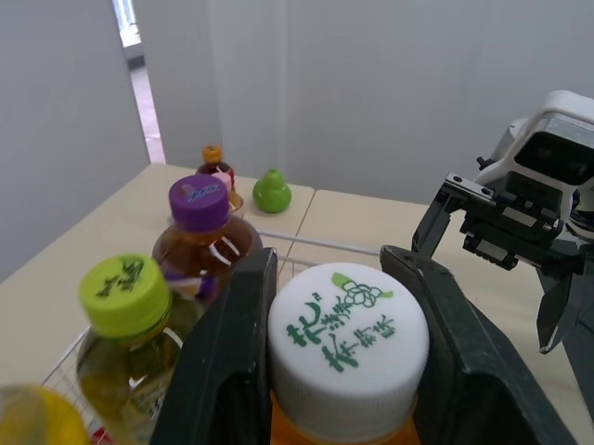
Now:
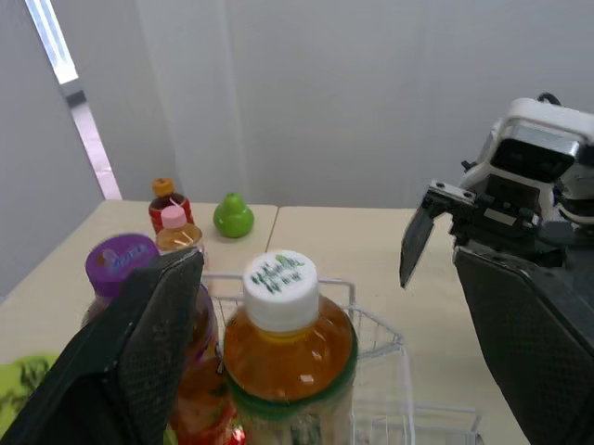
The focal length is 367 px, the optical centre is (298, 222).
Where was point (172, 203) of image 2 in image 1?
[218, 171]
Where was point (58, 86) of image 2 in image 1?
[122, 49]
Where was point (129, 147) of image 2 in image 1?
[180, 116]
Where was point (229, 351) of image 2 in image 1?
moved
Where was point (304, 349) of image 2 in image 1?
moved
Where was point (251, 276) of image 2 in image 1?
moved
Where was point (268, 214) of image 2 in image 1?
[304, 195]
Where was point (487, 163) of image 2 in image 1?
moved
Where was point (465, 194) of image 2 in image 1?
moved
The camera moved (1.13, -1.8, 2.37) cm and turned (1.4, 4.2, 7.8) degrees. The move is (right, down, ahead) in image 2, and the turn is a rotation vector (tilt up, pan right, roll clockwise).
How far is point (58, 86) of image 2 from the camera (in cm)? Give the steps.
Same point in image 1: (122, 49)
Lens distortion: small
Without the rotation = (122, 49) rotated by (-1.4, -4.2, -7.8) degrees = (67, 81)
Disparity in x = 67 − 58 = 9 px, too small to triangulate
Depth ≈ 80.2 cm
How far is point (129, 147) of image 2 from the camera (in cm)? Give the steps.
Same point in image 1: (180, 116)
Lens distortion: small
Without the rotation = (180, 116) rotated by (-1.4, -4.2, -7.8) degrees = (137, 142)
Disparity in x = 137 − 129 = 8 px, too small to triangulate
Depth ≈ 90.3 cm
